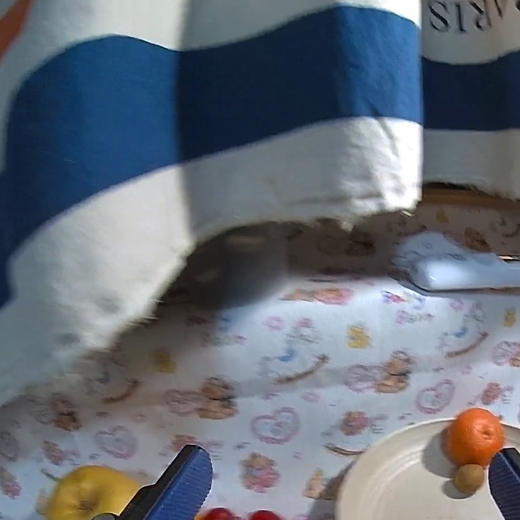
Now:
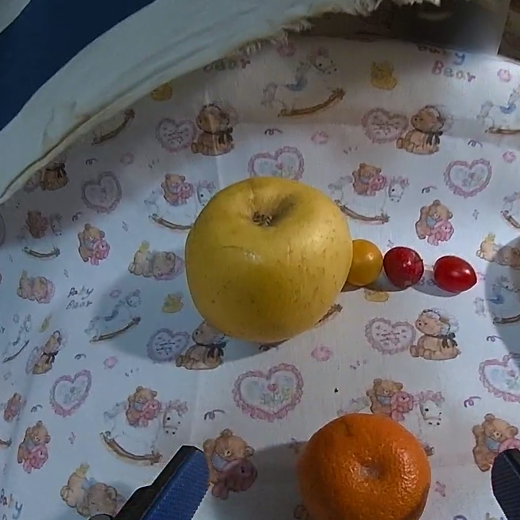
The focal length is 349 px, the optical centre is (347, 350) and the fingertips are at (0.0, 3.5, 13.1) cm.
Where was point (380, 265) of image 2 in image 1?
out of view
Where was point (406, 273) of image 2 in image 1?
out of view
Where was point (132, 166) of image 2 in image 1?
[21, 430]
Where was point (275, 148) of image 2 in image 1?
[109, 427]
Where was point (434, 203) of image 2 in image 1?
[252, 456]
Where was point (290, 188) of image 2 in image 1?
[102, 479]
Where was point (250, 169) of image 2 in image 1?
[98, 442]
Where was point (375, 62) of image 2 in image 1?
[155, 350]
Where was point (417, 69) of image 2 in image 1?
[189, 347]
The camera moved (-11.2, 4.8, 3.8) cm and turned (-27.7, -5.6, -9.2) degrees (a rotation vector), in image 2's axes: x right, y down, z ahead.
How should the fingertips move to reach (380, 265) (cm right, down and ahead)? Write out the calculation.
Match in image 1: out of view, so can't triangulate
Estimated depth: about 20.8 cm
Right of the camera = (x - centre x) * depth / focal length = (380 - 347) * 20.8 / 349 = 2.0 cm
Down from the camera = (y - centre y) * depth / focal length = (265 - 350) * 20.8 / 349 = -5.1 cm
From the fingertips = (right, down, depth) - fingertips = (2.0, -5.1, 20.8) - (0.0, 3.5, 13.1) = (2.0, -8.6, 7.7) cm
Between the fingers? no
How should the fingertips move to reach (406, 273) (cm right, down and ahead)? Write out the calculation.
Match in image 1: out of view, so can't triangulate
Estimated depth: about 20.6 cm
Right of the camera: about 3.6 cm
Down from the camera: about -4.7 cm
From the fingertips = (right, down, depth) - fingertips = (3.6, -4.7, 20.6) - (0.0, 3.5, 13.1) = (3.6, -8.2, 7.5) cm
Between the fingers? no
